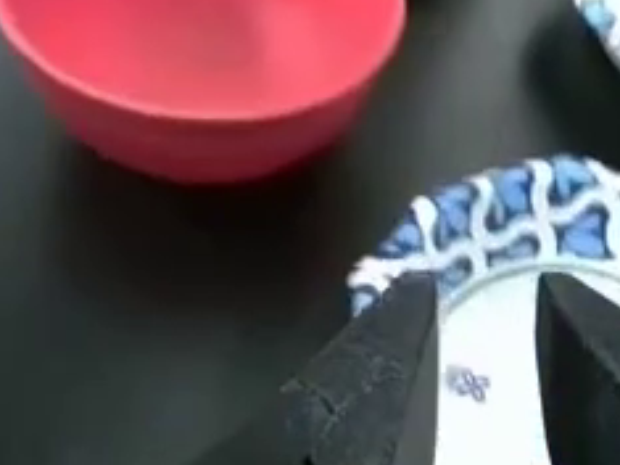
Of pixel (560,421) and pixel (457,175), the one with the larger depth is pixel (457,175).
The picture puts pixel (54,379) at a depth of 0.30 m.
The z-distance from the camera to pixel (96,371) is 0.30 m.
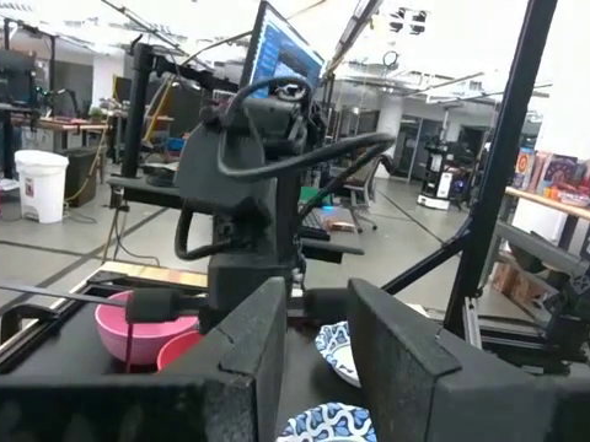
Of pixel (347,381) and pixel (535,300), the one with the larger depth is pixel (535,300).
The picture puts pixel (102,120) at a depth of 5.09 m.
The z-distance from the camera to pixel (97,274) is 0.82 m.
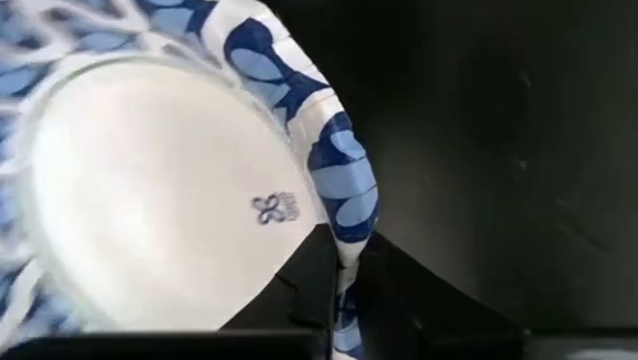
Of pixel (363,228) and pixel (529,36), the one with the larger depth is pixel (529,36).
The picture puts pixel (21,96) at a depth of 0.13 m.
The z-distance from the camera to pixel (14,269) is 0.15 m.
